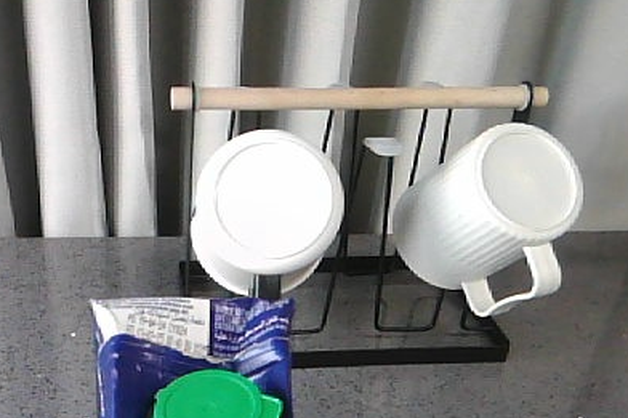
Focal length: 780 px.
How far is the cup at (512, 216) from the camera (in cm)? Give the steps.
Real span ≈ 11.3 cm
Endpoints: (427, 281), (575, 168)
Span in the image = √((575 − 427)² + (281 − 168)²) = 186 px
Distance from the camera = focal length × real span ÷ span in the image = 780 × 11.3 ÷ 186 = 47.4 cm
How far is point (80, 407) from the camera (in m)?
0.498
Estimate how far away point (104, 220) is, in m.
0.686
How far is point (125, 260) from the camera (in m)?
0.653
